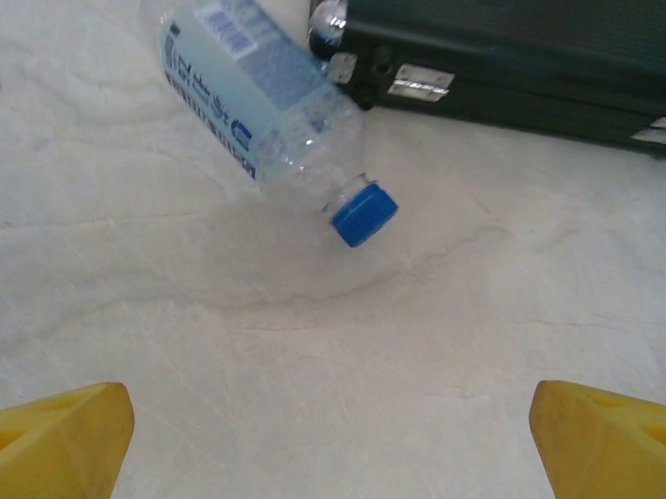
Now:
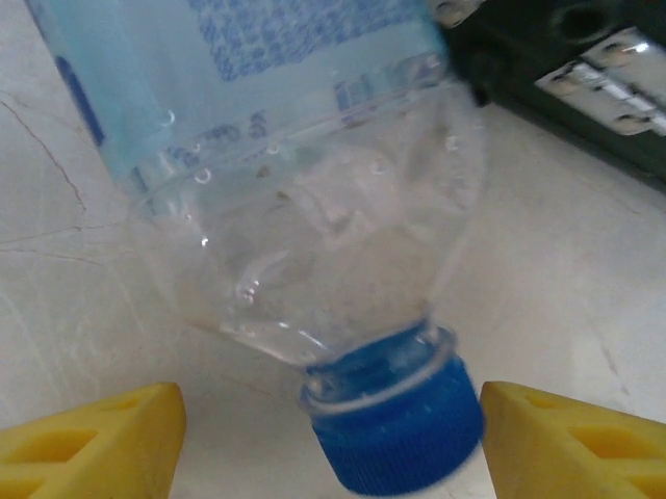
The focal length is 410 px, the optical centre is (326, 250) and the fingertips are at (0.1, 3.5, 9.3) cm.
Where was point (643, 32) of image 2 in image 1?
[408, 63]
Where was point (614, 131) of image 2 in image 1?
[429, 101]
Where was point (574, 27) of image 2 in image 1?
[380, 70]
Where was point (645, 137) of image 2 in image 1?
[442, 99]
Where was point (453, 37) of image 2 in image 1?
[349, 86]
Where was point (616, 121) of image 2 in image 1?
[427, 97]
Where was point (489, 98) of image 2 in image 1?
[372, 104]
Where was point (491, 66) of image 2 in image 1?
[369, 92]
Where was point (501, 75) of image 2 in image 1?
[375, 94]
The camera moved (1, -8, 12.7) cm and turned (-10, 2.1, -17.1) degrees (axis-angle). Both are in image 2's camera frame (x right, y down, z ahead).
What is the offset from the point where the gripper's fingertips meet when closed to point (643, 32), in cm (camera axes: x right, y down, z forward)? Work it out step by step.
In image 1: (408, 63)
Lens distortion: small
Without the rotation = (408, 63) rotated by (10, -2.1, 17.1) degrees = (467, 6)
Disparity in x = 467 − 643 = -176 px
Pixels from centre = 467 − 326 = 141 px
Depth = (focal length × move right − pixels from centre × move ahead) / disparity = (410 × 1 − 141 × 12.7) / (-176) = (410 − 1790.7) / (-176) = -1380.7 / (-176) = 7.8 cm
Right of the camera = (x − centre x) × depth / focal length = (643 − 326) × 7.8 / 410 = 6.0 cm
Down from the camera = (y − centre y) × depth / focal length = (32 − 250) × 7.8 / 410 = -4.1 cm
From the fingertips = (right, down, depth) − fingertips = (6.0, -4.1, 7.8) − (0.1, 3.5, 9.3) = (5.9, -7.6, -1.5) cm
Would the fingertips close on that exact spot? no
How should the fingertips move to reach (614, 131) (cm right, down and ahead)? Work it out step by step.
In image 1: (429, 101)
Lens distortion: small
Without the rotation = (429, 101) rotated by (10, -2.1, 17.1) degrees = (473, 56)
Disparity in x = 473 − 614 = -141 px
Pixels from centre = 473 − 326 = 147 px
Depth = (focal length × move right − pixels from centre × move ahead) / disparity = (410 × 1 − 147 × 12.7) / (-141) = (410 − 1866.9) / (-141) = -1456.9 / (-141) = 10.3 cm
Right of the camera = (x − centre x) × depth / focal length = (614 − 326) × 10.3 / 410 = 7.2 cm
Down from the camera = (y − centre y) × depth / focal length = (131 − 250) × 10.3 / 410 = -3.0 cm
From the fingertips = (right, down, depth) − fingertips = (7.2, -3.0, 10.3) − (0.1, 3.5, 9.3) = (7.1, -6.5, 1.0) cm
Would the fingertips close on that exact spot? no
